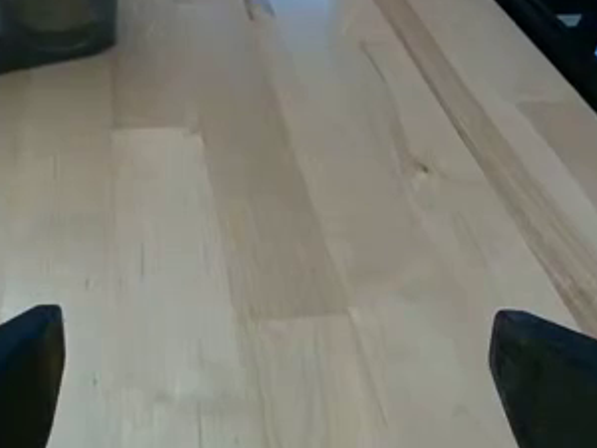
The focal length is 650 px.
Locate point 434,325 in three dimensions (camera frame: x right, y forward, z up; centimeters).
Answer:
(5.5, 27.7, -4.2)

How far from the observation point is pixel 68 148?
1.056ft

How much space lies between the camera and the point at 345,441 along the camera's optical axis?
0.234 metres

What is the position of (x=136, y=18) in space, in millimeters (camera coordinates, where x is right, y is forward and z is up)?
(-109, 421, 138)

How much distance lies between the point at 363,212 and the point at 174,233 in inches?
3.63

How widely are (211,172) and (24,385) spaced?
245 mm

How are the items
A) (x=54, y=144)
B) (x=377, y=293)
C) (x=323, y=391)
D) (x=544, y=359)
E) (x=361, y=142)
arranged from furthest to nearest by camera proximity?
(x=361, y=142), (x=54, y=144), (x=377, y=293), (x=323, y=391), (x=544, y=359)

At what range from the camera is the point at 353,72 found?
0.405 meters

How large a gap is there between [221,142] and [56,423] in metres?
0.174

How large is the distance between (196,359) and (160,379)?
0.016 m

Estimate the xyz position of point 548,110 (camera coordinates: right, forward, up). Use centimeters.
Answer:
(14.4, 40.2, 6.6)

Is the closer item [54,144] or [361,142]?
[54,144]

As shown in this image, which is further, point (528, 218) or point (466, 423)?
point (528, 218)

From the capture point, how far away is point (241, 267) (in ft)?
0.929

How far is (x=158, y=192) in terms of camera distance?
0.308 meters

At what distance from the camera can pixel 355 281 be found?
0.287 meters

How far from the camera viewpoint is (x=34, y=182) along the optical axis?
0.991ft

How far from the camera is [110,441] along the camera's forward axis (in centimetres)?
21.9

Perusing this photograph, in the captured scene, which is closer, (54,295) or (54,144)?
(54,295)

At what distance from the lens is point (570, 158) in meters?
0.371

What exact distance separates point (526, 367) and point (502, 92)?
33.7 cm

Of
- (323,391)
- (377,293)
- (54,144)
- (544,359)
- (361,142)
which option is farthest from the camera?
(361,142)

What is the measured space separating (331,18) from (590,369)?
1.300 feet
